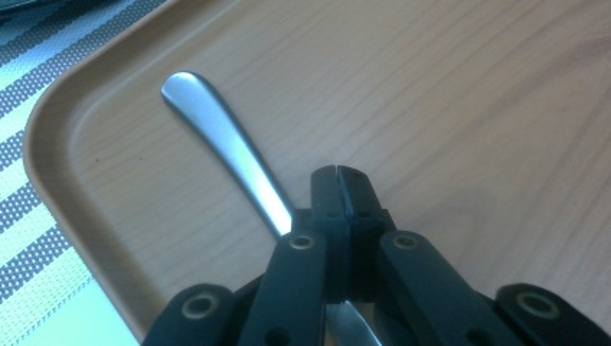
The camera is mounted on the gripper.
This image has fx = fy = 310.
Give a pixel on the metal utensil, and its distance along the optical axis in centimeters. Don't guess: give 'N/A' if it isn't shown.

x=216, y=136, 11.9 centimeters

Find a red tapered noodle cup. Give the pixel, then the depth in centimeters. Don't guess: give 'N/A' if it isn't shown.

N/A

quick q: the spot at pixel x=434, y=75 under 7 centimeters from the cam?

No

